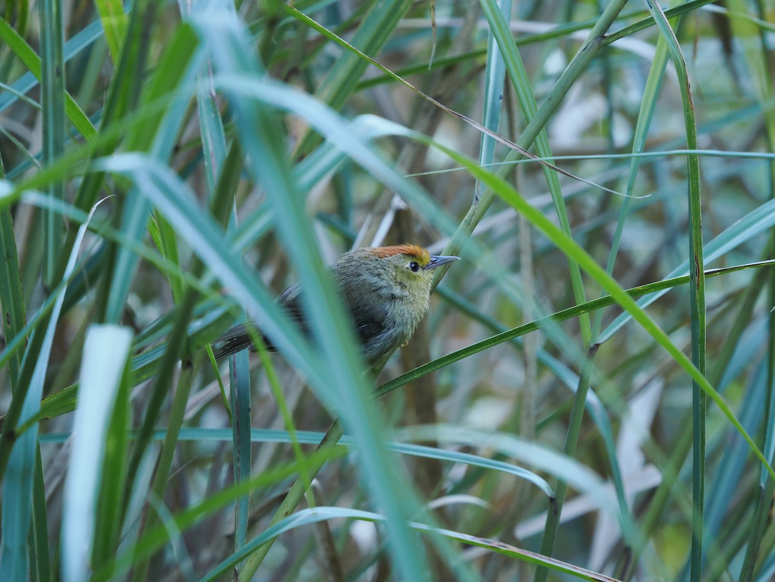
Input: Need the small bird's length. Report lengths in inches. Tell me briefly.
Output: The true length of the small bird, not its pixel size, is 4.3 inches.
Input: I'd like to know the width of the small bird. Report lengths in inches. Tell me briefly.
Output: The small bird is approximately 1.9 inches in width.
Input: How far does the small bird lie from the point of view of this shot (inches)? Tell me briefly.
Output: The small bird has a depth from the camera of 16.3 inches.
